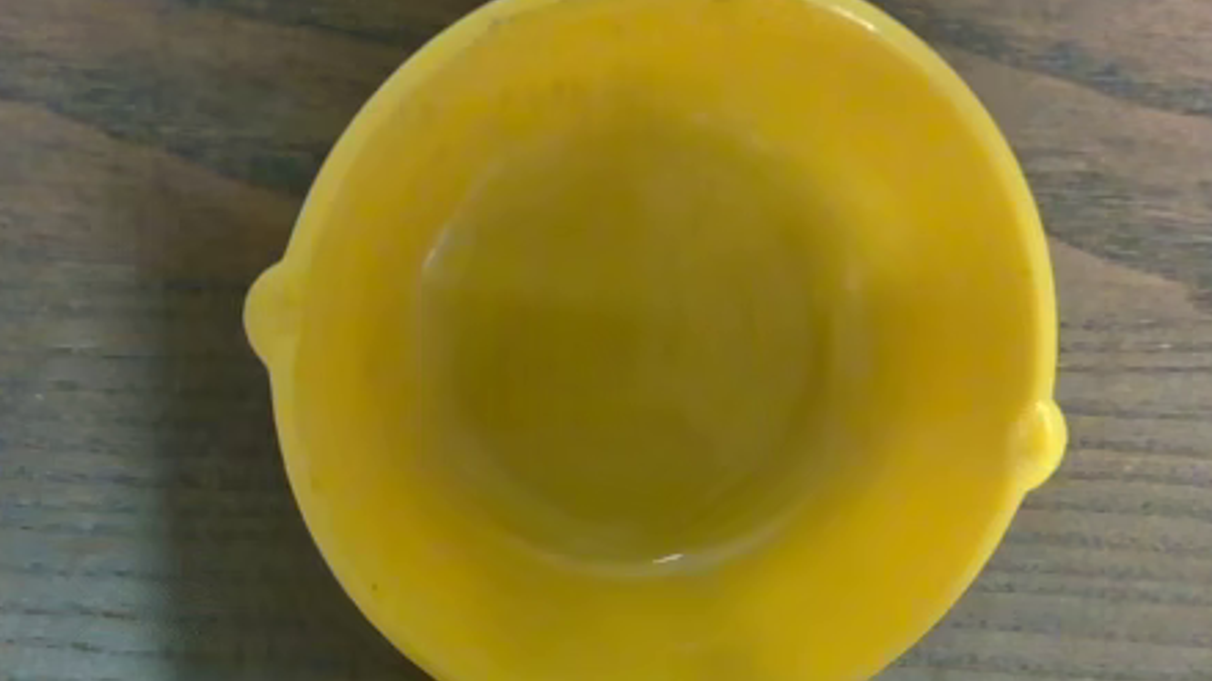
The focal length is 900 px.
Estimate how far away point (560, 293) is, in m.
0.094
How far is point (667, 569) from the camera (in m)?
0.096
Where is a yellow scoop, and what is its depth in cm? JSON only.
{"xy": [651, 304], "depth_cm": 9.5}
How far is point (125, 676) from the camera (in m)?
0.103
